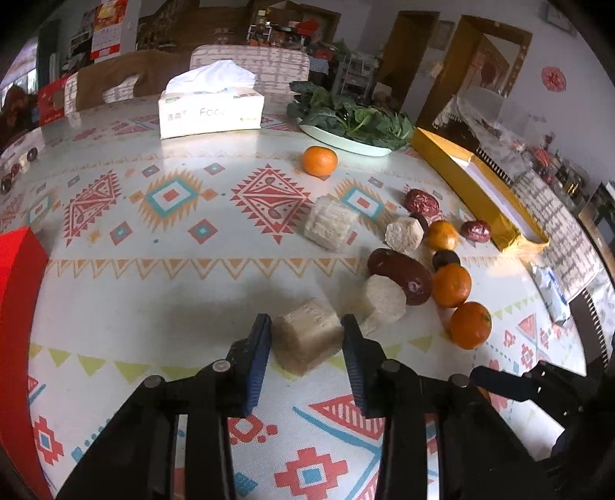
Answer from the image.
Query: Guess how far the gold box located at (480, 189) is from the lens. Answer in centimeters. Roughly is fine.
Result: About 27 centimeters.
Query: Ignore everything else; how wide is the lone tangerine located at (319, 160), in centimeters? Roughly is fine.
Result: Around 4 centimeters, I'd say.
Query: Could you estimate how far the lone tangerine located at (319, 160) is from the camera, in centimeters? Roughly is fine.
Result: The camera is 22 centimeters from the lone tangerine located at (319, 160).
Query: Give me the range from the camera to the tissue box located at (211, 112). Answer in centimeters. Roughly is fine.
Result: The tissue box located at (211, 112) sits about 23 centimeters away.
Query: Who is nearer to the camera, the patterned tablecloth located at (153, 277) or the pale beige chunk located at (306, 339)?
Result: Closer: the pale beige chunk
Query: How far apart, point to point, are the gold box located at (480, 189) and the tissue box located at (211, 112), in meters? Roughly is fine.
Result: Straight line: 0.39 meters.
